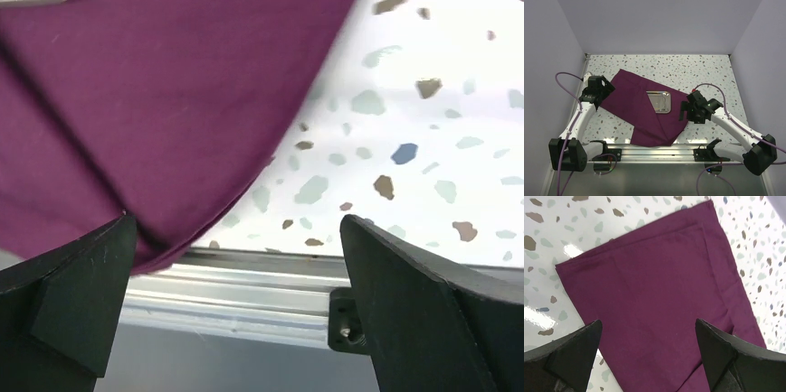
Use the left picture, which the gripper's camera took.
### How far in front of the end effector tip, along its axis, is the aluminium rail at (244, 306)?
approximately 3.4 cm

